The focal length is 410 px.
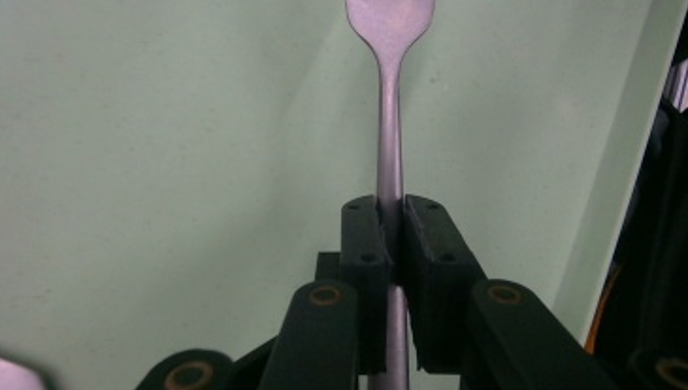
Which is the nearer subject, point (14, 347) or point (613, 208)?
point (14, 347)

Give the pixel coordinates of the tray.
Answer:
[146,164]

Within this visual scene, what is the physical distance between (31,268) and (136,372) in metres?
0.04

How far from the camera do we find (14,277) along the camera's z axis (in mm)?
112

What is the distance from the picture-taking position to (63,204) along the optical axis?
117mm

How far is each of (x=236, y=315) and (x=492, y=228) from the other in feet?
0.32

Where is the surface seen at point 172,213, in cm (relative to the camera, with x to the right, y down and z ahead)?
(-5.2, 0.6, 12.5)

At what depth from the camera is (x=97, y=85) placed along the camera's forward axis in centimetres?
12.2

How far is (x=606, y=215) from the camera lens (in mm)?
162

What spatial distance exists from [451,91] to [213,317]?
0.379ft

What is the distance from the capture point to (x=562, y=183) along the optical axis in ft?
0.54

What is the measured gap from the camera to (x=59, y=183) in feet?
0.39

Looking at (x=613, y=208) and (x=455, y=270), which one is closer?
(x=455, y=270)

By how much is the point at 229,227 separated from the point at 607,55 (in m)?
0.18

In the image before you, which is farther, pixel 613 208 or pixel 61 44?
pixel 613 208

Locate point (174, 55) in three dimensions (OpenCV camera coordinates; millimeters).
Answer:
(-53, -43, 129)

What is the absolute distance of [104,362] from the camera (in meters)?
0.12

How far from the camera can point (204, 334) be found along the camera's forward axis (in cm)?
12.4
